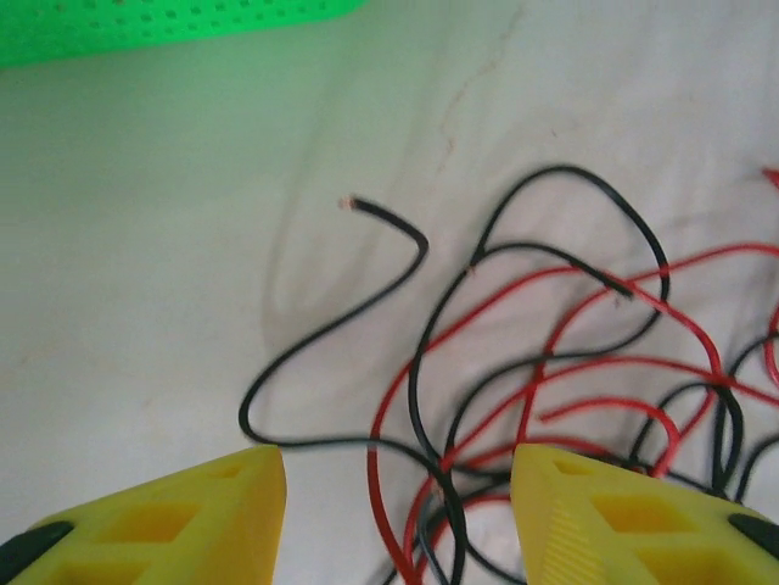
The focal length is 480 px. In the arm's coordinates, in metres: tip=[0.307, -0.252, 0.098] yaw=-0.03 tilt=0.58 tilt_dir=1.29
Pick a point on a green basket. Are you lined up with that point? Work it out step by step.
Green basket: pixel (39, 29)
Where the gripper would land: (361, 414)
Error right in the image ≈ -0.094 m
Error up in the image ≈ 0.115 m
Image right, in the arm's axes = (cos(yaw), sin(yaw)) = (cos(-0.03), sin(-0.03)) = (1.000, -0.030)
Image up, in the arm's axes = (-sin(yaw), cos(yaw)) = (0.030, 1.000)
Move = error right · image right + error up · image up = -0.094 · (1.000, -0.030) + 0.115 · (0.030, 1.000) = (-0.091, 0.118) m
Target = tip + move = (0.307, -0.252) + (-0.091, 0.118) = (0.216, -0.134) m
Length of the move = √((-0.091)² + 0.118²) = 0.149 m
Lined up (within 0.02 m)? 0.149 ≥ 0.02, so no
